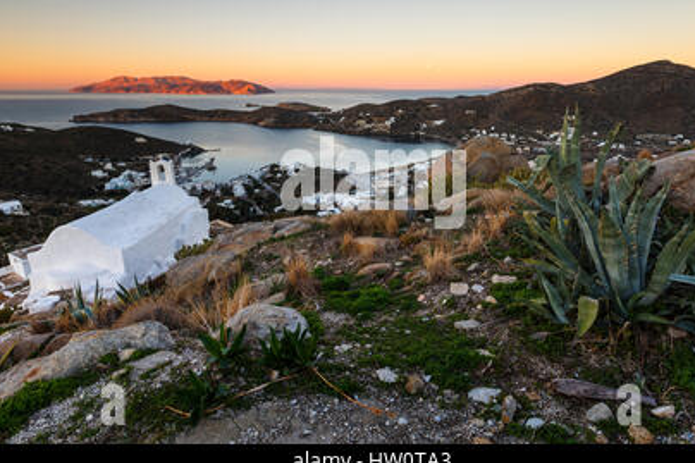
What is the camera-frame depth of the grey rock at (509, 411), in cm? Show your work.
Edges: (510, 394), (507, 424)
True span across the view ≈ 15.7 cm
Span in pixels = √((510 - 507)² + (424 - 394)²) = 30 px
Focal length ≈ 350 px
Depth = focal length · true span / span in pixels = 350 · 15.7 / 30 = 183.2 cm
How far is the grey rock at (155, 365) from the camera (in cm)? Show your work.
Edges: (130, 376), (177, 354)
True span across the view ≈ 35.5 cm
Span in pixels = √((177 - 130)² + (376 - 354)²) = 52 px
Depth = focal length · true span / span in pixels = 350 · 35.5 / 52 = 238.9 cm
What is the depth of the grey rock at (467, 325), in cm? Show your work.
Edges: (454, 326), (480, 324)
True span across the view ≈ 20.7 cm
Span in pixels = √((480 - 454)² + (326 - 324)²) = 26 px
Depth = focal length · true span / span in pixels = 350 · 20.7 / 26 = 278.7 cm
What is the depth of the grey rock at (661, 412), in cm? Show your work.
Edges: (651, 412), (675, 411)
True span across the view ≈ 11.9 cm
Span in pixels = √((675 - 651)² + (412 - 411)²) = 24 px
Depth = focal length · true span / span in pixels = 350 · 11.9 / 24 = 173.5 cm
